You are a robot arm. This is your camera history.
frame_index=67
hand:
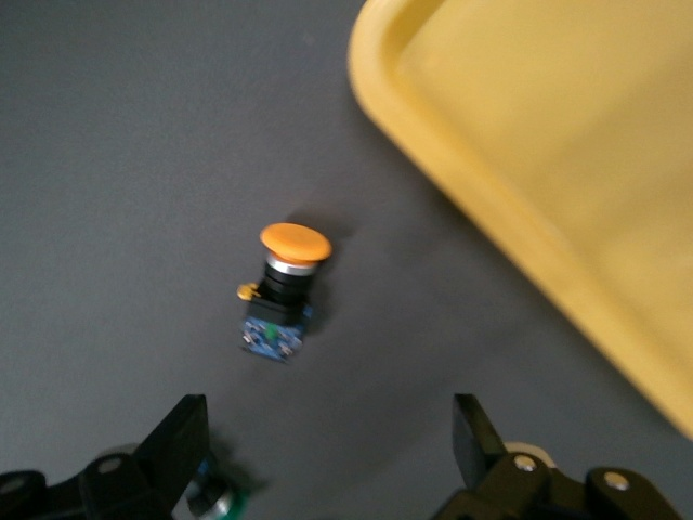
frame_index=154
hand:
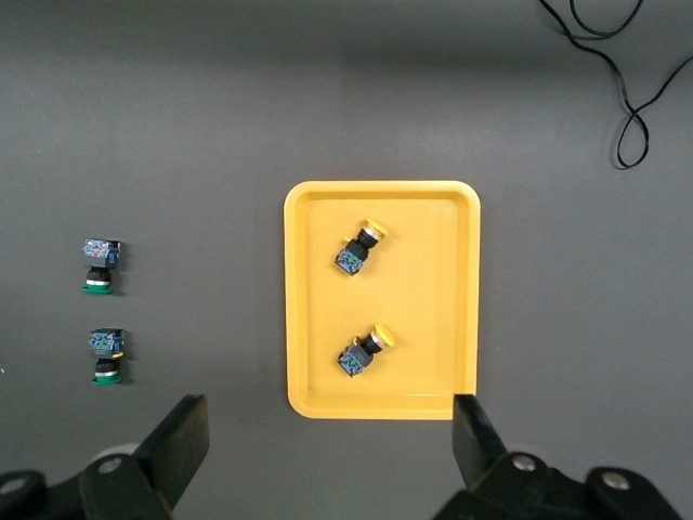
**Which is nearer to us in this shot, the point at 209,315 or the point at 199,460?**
the point at 199,460

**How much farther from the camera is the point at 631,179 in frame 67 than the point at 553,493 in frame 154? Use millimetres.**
132 millimetres

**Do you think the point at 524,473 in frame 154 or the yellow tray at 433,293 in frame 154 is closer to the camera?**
the point at 524,473 in frame 154

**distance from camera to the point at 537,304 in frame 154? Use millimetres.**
597 millimetres

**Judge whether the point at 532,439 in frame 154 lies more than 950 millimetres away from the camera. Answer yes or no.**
no

